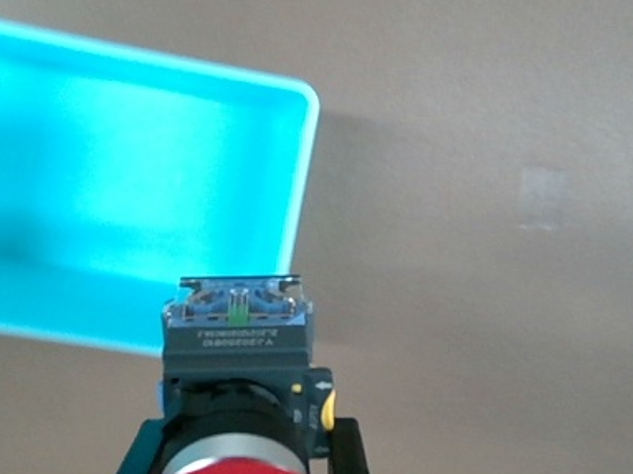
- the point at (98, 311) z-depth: 25.9 centimeters
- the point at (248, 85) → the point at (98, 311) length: 11.0 centimeters
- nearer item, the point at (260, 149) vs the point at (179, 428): The point at (179, 428)
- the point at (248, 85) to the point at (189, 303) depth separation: 7.6 centimeters
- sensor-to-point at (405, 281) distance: 31.8 centimeters
